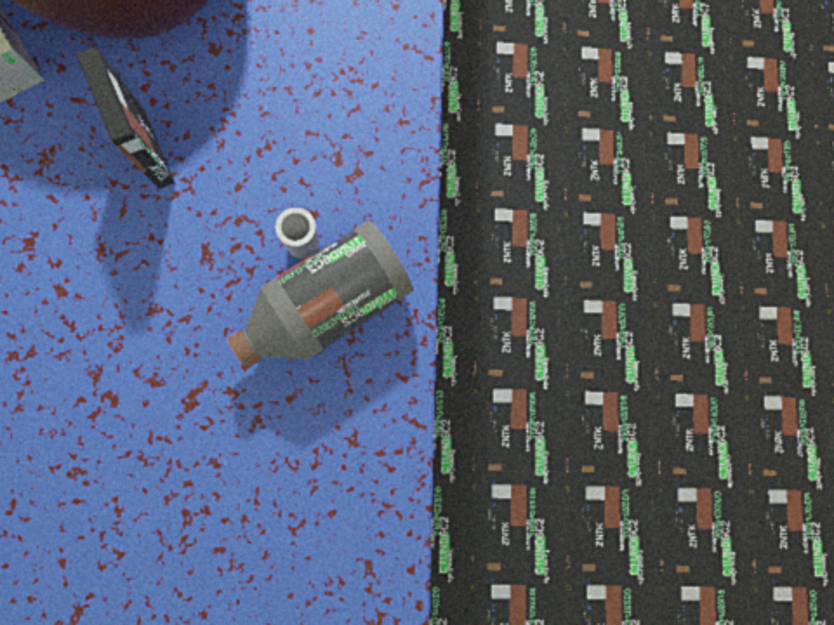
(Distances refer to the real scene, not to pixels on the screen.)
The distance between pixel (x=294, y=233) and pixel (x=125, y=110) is 16 centimeters.
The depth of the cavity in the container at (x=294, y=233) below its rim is 5 centimeters.
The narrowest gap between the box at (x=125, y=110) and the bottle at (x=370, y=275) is 13 centimeters.
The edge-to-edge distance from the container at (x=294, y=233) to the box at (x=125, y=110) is 11 centimeters.
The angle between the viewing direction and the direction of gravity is 9 degrees.
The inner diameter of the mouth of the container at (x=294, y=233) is 2 centimeters.
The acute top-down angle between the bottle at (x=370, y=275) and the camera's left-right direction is 34 degrees.
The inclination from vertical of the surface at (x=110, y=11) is 6 degrees.
